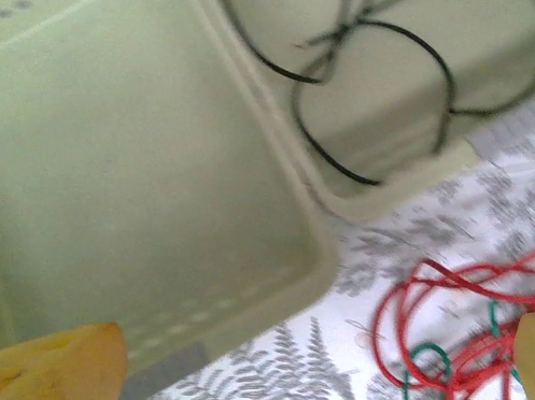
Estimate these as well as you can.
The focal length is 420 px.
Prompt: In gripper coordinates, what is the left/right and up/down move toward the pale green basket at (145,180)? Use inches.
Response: You'd move 4.3 inches left and 1.7 inches down.

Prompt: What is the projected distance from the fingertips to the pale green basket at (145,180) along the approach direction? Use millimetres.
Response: Looks like 176 millimetres.

